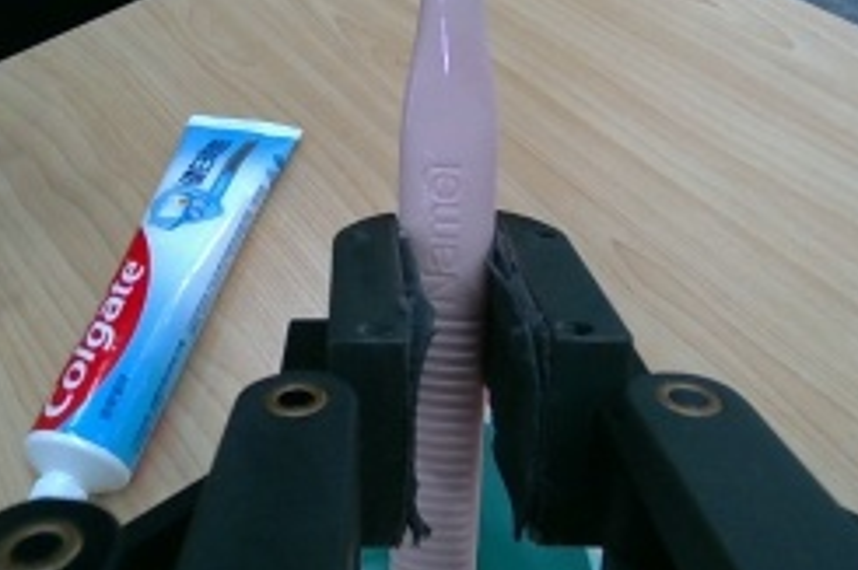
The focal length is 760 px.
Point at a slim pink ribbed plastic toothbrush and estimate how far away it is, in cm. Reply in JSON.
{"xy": [446, 148], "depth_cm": 9.5}
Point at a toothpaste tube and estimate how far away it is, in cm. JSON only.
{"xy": [117, 379], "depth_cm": 26.6}
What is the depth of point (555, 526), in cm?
8.0
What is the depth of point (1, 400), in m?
0.301
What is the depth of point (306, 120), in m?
0.392
